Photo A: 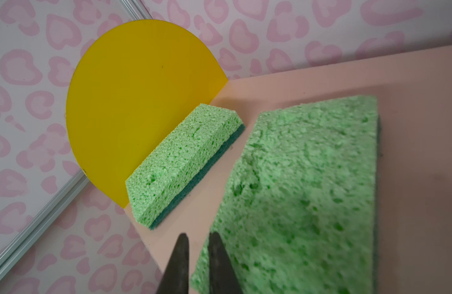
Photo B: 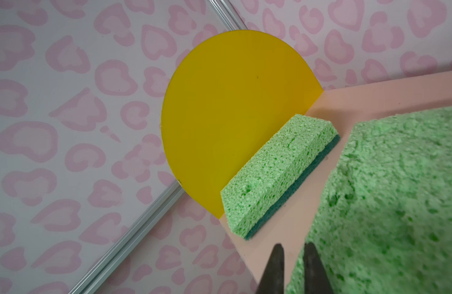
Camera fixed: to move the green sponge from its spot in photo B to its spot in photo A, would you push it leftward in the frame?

Yes.

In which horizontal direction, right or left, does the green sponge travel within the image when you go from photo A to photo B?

Right.

